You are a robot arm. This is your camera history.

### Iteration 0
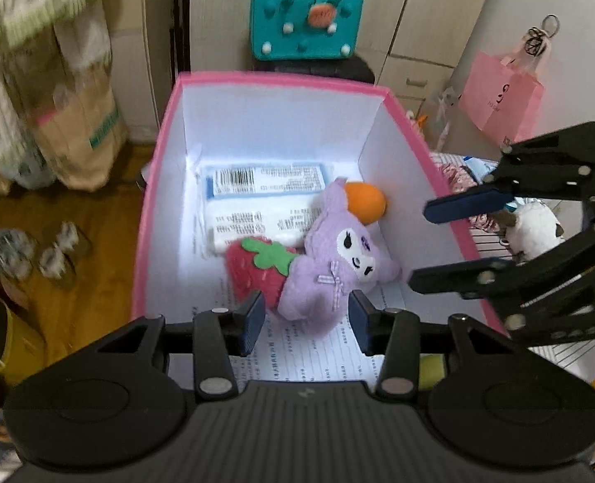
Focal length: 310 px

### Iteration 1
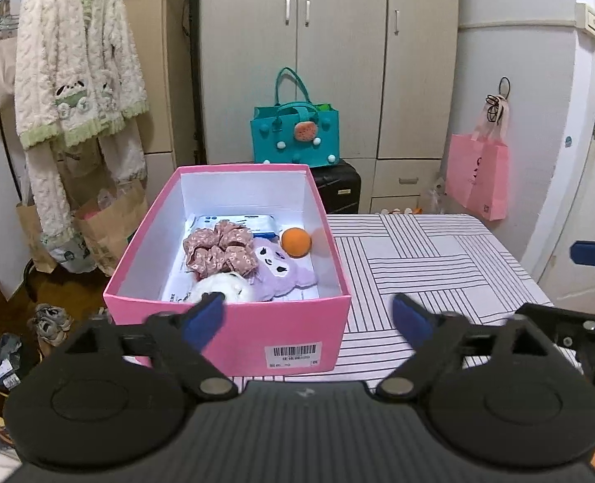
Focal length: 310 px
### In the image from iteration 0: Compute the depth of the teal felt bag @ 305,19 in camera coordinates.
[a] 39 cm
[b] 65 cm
b

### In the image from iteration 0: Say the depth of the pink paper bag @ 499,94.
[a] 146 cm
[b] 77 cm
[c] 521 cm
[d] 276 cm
b

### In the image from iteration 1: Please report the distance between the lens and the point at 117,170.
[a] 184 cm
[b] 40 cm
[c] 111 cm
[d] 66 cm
c

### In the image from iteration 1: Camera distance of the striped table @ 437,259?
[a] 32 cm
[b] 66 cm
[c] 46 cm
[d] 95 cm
c

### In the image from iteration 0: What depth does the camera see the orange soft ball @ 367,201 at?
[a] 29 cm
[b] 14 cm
a

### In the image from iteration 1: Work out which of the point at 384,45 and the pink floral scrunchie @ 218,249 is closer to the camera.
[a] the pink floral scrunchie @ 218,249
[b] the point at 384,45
a

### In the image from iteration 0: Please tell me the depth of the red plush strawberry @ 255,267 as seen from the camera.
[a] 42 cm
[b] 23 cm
b

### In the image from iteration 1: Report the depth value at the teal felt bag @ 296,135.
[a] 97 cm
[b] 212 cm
a

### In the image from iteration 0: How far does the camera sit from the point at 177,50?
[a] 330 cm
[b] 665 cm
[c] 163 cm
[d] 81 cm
d

